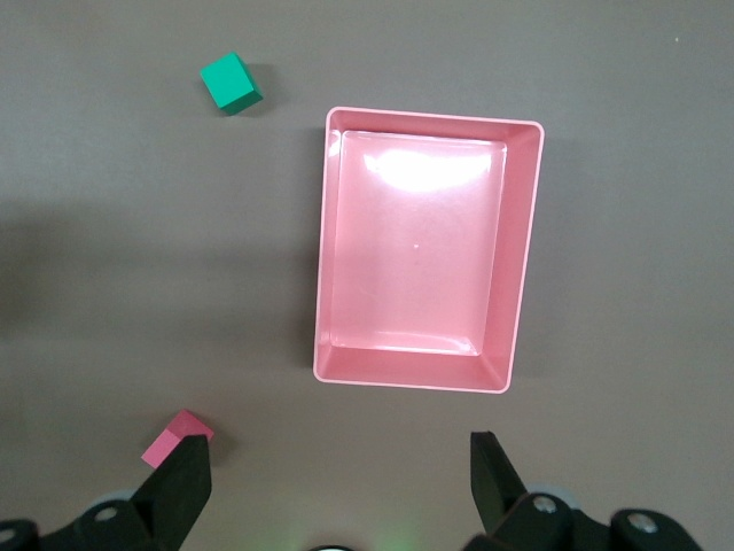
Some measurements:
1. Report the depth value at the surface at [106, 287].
About 24.5 inches
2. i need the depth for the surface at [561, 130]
About 22.7 inches
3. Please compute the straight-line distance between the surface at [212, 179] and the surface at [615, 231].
About 21.7 inches
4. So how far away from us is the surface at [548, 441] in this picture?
About 26.2 inches
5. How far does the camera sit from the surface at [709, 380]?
About 25.4 inches
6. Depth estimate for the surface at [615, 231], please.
About 23.8 inches
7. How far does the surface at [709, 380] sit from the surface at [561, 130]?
About 16.9 inches
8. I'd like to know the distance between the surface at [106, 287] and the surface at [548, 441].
About 27.0 inches
